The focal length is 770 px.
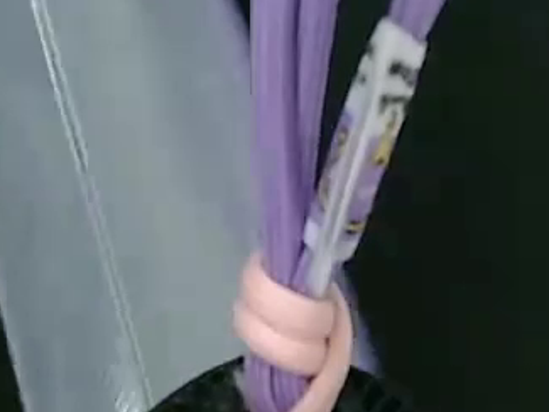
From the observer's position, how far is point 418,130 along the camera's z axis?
284mm

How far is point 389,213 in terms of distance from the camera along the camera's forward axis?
275mm

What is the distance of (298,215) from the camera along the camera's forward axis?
10.9 centimetres

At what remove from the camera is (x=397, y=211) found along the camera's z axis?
27.6cm

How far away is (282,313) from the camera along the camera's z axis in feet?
0.36

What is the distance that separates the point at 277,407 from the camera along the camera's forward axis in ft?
0.38

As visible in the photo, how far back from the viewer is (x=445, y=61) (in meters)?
0.29
